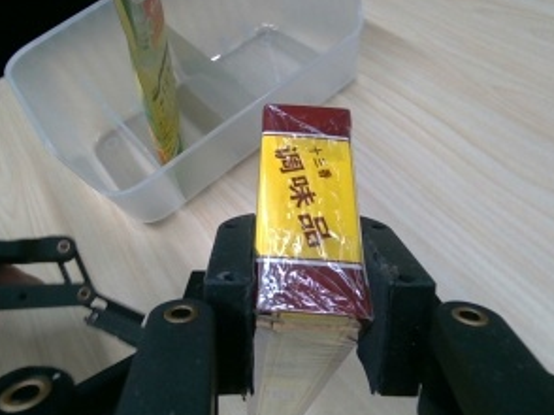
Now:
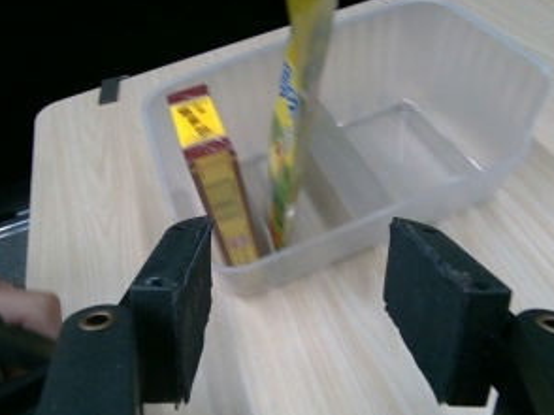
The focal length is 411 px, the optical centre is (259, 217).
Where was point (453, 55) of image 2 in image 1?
out of view
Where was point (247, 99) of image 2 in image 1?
[113, 51]
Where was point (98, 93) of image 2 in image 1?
out of view
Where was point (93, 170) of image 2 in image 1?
out of view
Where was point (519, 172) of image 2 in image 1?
[372, 56]
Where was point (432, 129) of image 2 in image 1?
[294, 42]
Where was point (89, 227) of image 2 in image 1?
out of view
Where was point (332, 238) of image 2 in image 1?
[211, 141]
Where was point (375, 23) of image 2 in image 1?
out of view
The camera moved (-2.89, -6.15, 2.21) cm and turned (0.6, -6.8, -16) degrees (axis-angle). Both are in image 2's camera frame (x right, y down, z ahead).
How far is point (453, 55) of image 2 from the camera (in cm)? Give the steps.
In image 1: out of view, so can't triangulate
Depth ≈ 30.8 cm
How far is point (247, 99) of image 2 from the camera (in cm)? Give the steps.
In image 1: (113, 51)
Lens distortion: small
With the camera's turn undone = (113, 51) rotated by (-0.6, 6.8, 16) degrees = (214, 34)
Disparity in y = 34 - 99 = -65 px
Pixels from centre = 34 - 217 = -183 px
Depth = (focal length · move down - pixels from centre · move ahead) / disparity = (411 · (-6.15) - (-183) · 2.21) / (-65) = (-2527.65 - (-404.43)) / (-65) = -2123.22 / (-65) = 32.7 cm
